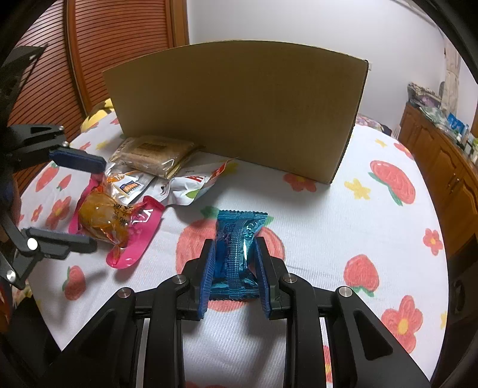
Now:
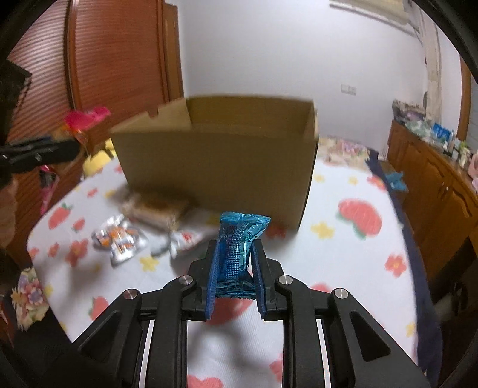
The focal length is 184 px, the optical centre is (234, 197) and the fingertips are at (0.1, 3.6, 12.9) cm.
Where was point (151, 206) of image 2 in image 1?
[146, 148]
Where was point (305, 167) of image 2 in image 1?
[349, 106]
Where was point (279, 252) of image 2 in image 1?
[309, 207]
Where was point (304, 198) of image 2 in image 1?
[344, 143]
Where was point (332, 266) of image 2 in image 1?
[371, 233]
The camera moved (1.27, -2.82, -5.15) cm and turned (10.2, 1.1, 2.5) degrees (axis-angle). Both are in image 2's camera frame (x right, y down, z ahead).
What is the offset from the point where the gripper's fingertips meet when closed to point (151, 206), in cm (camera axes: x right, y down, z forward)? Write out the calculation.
Same point in image 1: (146, 148)
Lens distortion: too large to triangulate
Depth ≈ 23.9 cm
Right of the camera ≈ -11.6 cm
Down from the camera ≈ 1.2 cm
From the fingertips = (right, down, depth) - fingertips = (-11.6, 1.2, 23.9) - (0.1, 3.6, 12.9) = (-11.7, -2.4, 11.0) cm
Between the fingers? no
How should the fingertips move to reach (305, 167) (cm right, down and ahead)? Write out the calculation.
Same point in image 1: (349, 106)
Lens distortion: too large to triangulate
Depth ≈ 16.1 cm
Right of the camera ≈ 6.7 cm
Down from the camera ≈ -2.8 cm
From the fingertips = (right, down, depth) - fingertips = (6.7, -2.8, 16.1) - (0.1, 3.6, 12.9) = (6.6, -6.4, 3.2) cm
Between the fingers? no
